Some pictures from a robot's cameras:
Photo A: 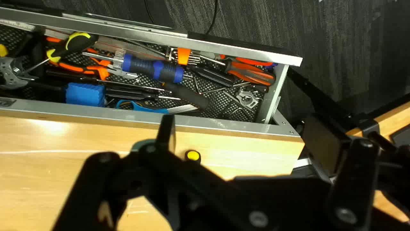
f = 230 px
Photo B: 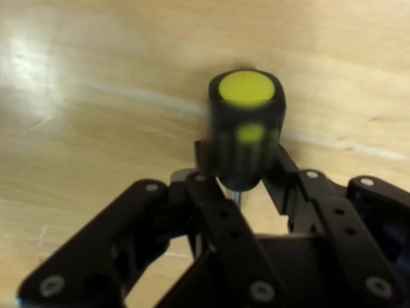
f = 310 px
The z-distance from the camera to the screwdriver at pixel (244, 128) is 0.13 meters.
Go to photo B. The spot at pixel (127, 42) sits 0.15 meters from the camera.
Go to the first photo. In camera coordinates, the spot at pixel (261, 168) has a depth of 0.49 meters.
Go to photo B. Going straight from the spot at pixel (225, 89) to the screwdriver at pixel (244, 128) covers 0.02 meters.
